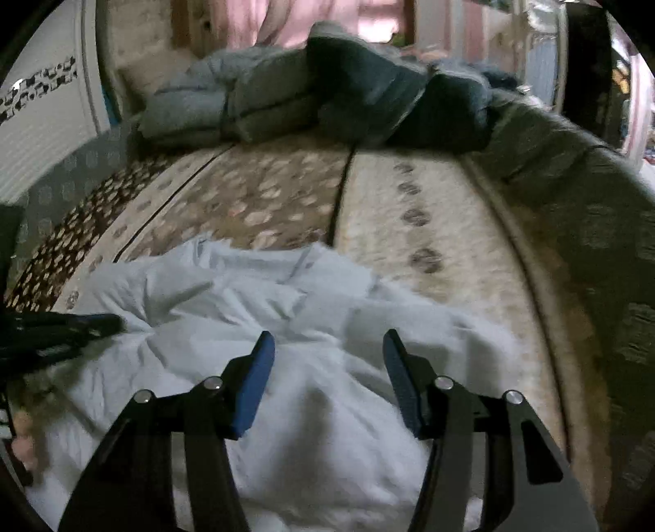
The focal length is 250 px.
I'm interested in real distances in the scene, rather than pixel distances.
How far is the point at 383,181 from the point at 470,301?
31.6 cm

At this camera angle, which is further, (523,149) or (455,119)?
(455,119)

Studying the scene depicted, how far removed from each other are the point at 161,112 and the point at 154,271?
3.074ft

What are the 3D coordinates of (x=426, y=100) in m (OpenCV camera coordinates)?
(0.262, -0.452, 0.527)

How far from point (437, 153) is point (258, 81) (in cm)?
62.1

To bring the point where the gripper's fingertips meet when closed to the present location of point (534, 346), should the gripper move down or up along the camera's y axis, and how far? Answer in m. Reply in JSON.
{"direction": "down", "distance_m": 0.056}

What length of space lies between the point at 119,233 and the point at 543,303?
814 millimetres

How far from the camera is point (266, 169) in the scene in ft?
1.814

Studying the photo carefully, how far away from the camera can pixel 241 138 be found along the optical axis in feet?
2.422

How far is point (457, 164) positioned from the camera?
0.562 meters

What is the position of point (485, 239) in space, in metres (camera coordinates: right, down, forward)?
(0.254, -0.049, 0.350)

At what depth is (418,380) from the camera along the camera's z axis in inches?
3.09

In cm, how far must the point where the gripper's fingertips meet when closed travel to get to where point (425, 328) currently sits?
6.5

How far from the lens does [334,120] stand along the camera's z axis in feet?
2.035

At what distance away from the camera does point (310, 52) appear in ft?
1.791

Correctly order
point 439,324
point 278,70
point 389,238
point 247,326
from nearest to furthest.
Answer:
1. point 439,324
2. point 247,326
3. point 389,238
4. point 278,70

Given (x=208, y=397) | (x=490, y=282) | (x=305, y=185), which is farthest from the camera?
(x=305, y=185)

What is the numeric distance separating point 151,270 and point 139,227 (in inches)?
13.26

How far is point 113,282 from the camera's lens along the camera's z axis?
7.90 inches

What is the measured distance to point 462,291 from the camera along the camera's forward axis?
28.7 cm

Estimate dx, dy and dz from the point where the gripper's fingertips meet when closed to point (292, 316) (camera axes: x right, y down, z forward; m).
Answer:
(-0.028, -0.001, 0.059)

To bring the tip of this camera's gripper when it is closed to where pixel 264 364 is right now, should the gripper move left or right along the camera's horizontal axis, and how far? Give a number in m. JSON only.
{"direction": "left", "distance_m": 0.028}

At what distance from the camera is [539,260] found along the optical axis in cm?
29.5

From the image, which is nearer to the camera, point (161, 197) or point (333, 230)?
point (333, 230)

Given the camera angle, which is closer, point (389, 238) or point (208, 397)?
point (208, 397)

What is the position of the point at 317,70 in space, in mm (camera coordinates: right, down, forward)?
(-34, -589, 573)

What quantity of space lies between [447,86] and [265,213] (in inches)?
23.32
